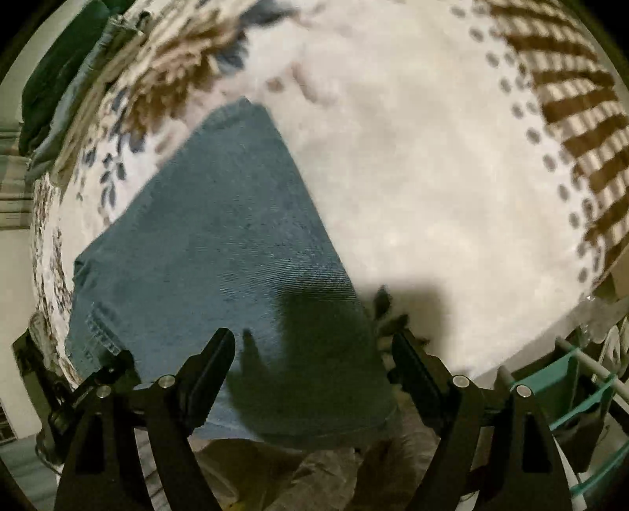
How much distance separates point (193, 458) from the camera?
0.040 meters

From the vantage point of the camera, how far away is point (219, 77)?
0.490 ft

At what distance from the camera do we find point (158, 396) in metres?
0.059

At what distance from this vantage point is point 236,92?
0.484 feet

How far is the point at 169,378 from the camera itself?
0.069 m

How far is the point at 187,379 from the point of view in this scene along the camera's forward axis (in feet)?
0.236

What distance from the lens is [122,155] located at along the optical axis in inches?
7.64
